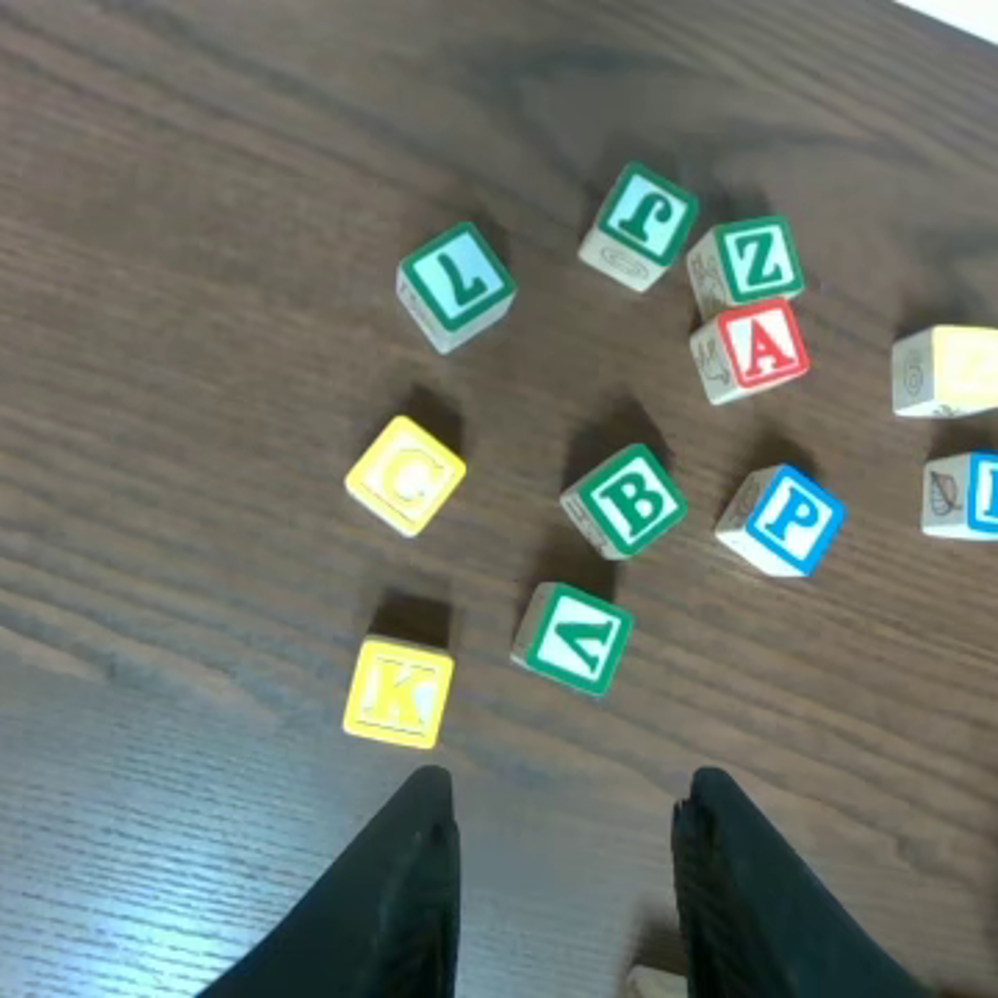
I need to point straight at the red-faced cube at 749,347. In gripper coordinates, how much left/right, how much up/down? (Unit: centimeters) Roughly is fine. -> The gripper should go 7 centimeters to the right and 2 centimeters down.
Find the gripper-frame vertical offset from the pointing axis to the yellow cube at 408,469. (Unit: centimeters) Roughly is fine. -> The gripper's vertical error to the yellow cube at 408,469, expressed in its own frame, is 5 centimeters down.
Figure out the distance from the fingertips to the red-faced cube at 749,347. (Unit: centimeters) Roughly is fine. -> Close to 26 centimeters.
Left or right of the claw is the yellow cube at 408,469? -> For the yellow cube at 408,469, it's left.
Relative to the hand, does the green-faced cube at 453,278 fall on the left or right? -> Going by the photo, left.
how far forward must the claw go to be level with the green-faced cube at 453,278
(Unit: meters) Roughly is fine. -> 0.24 meters.
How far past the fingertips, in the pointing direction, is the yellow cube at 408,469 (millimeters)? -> About 201 millimeters, forward only.
